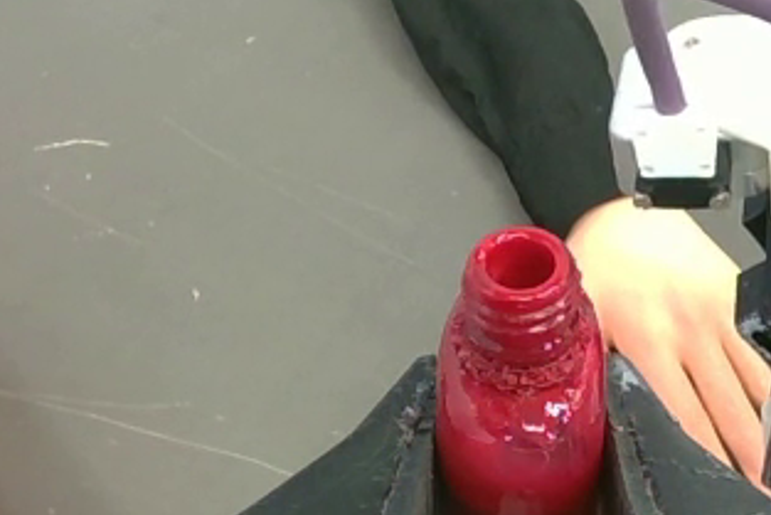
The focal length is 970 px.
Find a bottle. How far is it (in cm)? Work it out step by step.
Location: (523, 415)
Endpoints: (437, 416), (604, 416)
Apparent span = 604 - 437 = 167 px
True span ≈ 1.9 cm
Distance from the camera = focal length × true span / apparent span = 970 × 1.9 / 167 = 11.0 cm
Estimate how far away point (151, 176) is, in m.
0.518
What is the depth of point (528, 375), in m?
0.101
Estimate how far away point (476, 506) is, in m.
0.108
